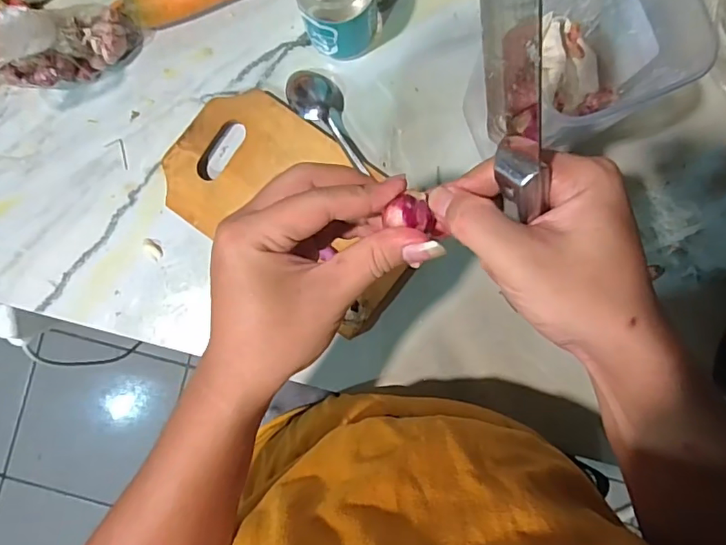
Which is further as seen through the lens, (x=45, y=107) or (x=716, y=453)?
(x=45, y=107)

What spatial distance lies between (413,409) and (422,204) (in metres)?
0.212

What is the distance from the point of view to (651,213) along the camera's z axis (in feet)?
1.483

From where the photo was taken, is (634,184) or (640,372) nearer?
(640,372)

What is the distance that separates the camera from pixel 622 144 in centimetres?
45.7

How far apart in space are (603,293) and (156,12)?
0.442 m

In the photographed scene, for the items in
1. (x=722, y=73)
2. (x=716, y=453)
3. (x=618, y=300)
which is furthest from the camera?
(x=722, y=73)

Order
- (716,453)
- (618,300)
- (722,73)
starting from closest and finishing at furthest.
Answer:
(618,300) → (716,453) → (722,73)

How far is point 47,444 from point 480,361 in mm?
1480

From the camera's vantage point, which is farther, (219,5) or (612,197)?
(219,5)

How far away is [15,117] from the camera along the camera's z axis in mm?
477

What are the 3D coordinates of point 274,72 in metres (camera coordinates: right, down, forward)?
(-0.081, -0.185, 0.469)

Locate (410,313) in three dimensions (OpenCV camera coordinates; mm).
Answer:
(42, 36, 456)

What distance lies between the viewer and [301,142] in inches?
17.81

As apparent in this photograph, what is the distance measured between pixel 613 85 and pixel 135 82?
410mm

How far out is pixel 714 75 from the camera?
0.443 meters

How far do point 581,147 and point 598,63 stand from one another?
8.0 centimetres

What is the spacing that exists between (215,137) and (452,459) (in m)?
0.334

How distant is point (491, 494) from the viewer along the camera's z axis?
0.277 metres

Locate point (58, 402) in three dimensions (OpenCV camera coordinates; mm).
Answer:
(-863, 369, 1479)

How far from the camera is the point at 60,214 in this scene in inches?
18.79

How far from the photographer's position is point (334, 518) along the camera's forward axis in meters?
0.269

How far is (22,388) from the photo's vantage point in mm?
1413
